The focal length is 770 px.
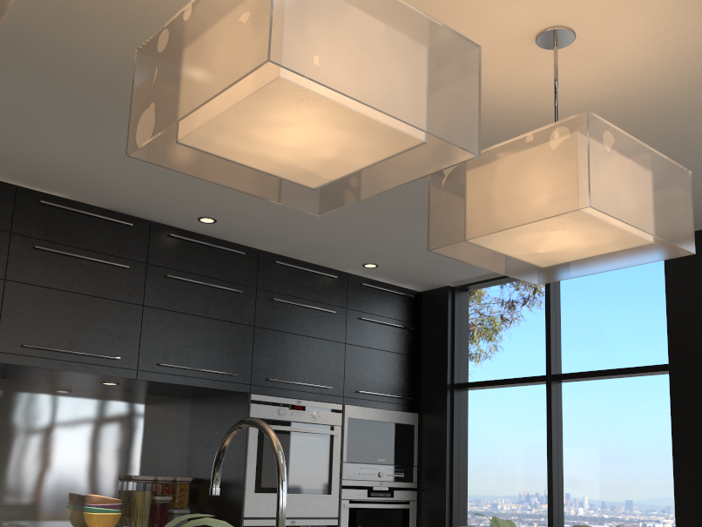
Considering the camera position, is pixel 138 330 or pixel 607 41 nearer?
pixel 607 41

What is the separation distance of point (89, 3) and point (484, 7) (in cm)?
117

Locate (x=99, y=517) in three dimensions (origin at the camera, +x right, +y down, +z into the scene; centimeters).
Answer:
(-141, 143, 420)

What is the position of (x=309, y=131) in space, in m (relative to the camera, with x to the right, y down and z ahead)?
(-0.09, -0.27, 1.63)

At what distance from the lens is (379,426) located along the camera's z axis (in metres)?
5.07

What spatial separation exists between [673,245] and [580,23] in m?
0.73

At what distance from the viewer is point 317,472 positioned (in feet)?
15.3

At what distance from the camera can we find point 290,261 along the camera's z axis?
4.84 meters

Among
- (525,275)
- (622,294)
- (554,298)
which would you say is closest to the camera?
(525,275)

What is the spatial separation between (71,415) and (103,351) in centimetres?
76

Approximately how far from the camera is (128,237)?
4.14 meters

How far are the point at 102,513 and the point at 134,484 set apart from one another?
0.31 metres

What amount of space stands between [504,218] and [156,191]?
7.34 ft

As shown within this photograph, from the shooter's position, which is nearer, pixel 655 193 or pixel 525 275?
pixel 655 193

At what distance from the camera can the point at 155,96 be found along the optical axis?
64.4 inches

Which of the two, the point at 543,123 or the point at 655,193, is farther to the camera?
the point at 543,123

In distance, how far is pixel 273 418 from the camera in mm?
4524

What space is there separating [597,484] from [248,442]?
79.5 inches

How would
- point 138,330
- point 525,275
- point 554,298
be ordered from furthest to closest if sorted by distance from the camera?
point 554,298, point 138,330, point 525,275

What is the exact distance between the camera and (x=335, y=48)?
4.64 feet

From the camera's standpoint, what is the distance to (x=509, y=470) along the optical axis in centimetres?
479

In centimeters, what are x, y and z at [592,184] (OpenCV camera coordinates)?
(59, -19, 192)

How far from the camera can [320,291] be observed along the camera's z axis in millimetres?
4954
